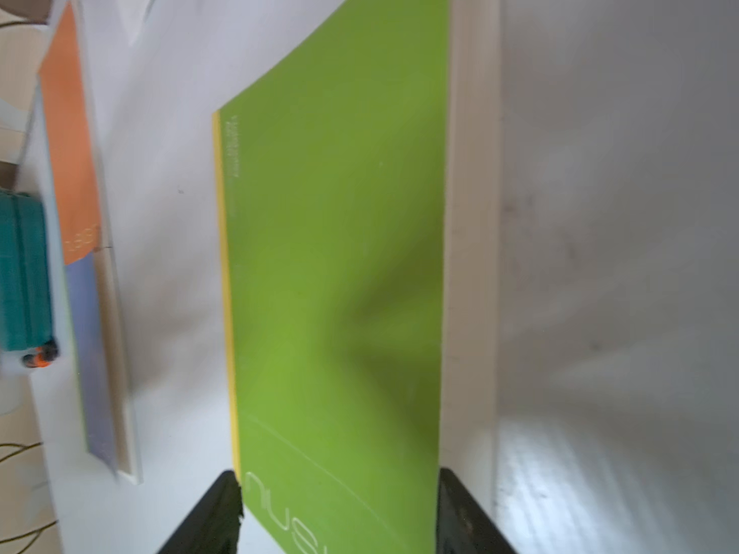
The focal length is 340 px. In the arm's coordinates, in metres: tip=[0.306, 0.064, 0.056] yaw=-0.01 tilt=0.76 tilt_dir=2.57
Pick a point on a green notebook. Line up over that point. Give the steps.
Green notebook: pixel (330, 135)
Where the gripper would land: (408, 426)
Error right in the picture ≈ -0.031 m
Error up in the picture ≈ 0.109 m
Picture right, in the arm's axes = (cos(yaw), sin(yaw)) = (cos(-0.01), sin(-0.01)) = (1.000, -0.010)
Picture up, in the arm's axes = (-sin(yaw), cos(yaw)) = (0.010, 1.000)
Move = error right * picture right + error up * picture up = -0.031 * (1.000, -0.010) + 0.109 * (0.010, 1.000) = (-0.030, 0.109) m
Target = tip + move = (0.306, 0.064) + (-0.030, 0.109) = (0.276, 0.173) m
Length of the move = sqrt((-0.030)^2 + 0.109^2) = 0.113 m
Already lined up (within 0.02 m)? 0.113 >= 0.02, so no
